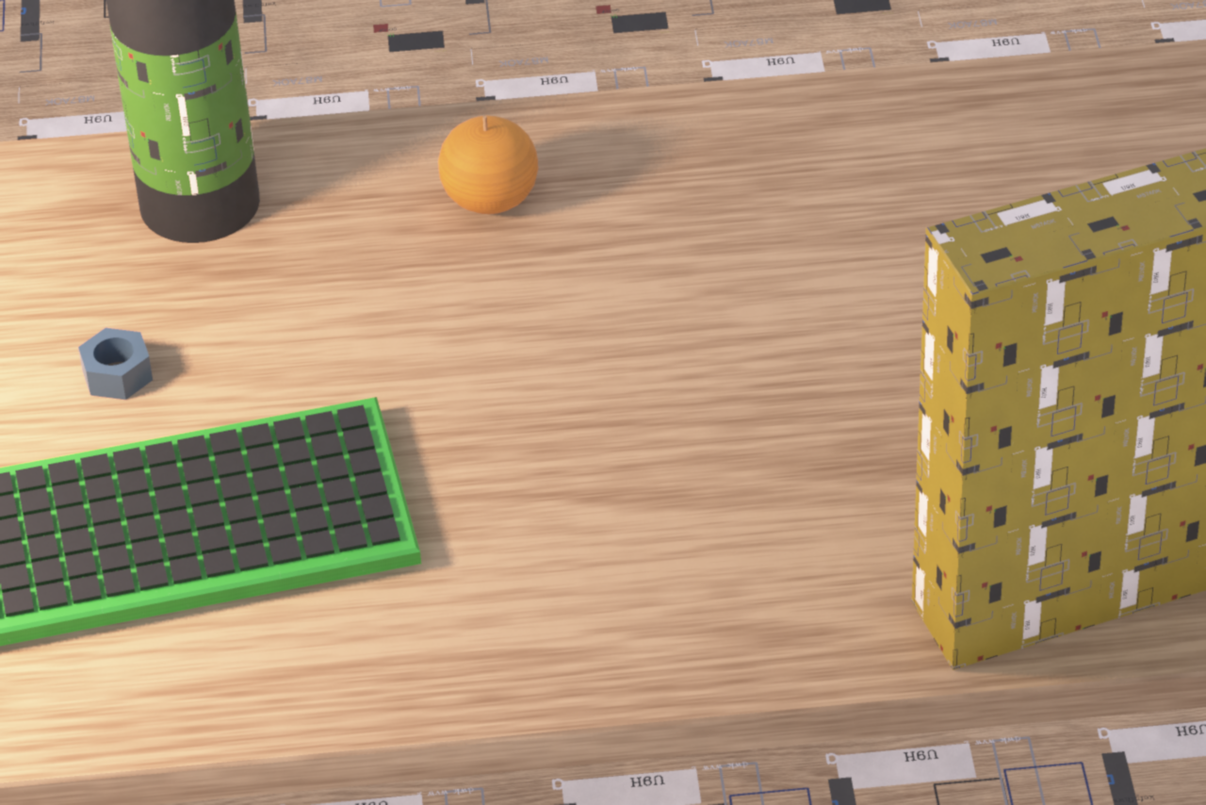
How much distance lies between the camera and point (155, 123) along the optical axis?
2.253 metres

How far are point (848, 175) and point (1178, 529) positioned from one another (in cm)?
40.7

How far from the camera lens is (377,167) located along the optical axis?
2.365 meters

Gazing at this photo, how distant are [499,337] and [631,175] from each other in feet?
0.547

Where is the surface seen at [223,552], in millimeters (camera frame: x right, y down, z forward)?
(-215, 85, 2106)

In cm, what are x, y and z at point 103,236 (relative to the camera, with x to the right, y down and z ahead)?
(-31.3, -10.4, 232.7)

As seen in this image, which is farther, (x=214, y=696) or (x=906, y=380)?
(x=906, y=380)

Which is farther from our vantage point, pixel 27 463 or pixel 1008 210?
pixel 27 463

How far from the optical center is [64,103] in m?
3.457

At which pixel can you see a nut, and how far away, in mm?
(114, 352), 2238 mm

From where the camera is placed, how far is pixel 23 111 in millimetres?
3450

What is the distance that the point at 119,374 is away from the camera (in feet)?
7.242

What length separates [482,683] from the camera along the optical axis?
6.731 ft

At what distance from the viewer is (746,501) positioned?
2.145 meters

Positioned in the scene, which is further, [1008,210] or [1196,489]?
[1196,489]

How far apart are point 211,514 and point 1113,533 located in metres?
0.513

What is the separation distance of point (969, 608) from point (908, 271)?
32.7 cm

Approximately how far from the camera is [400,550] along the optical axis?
2.107m
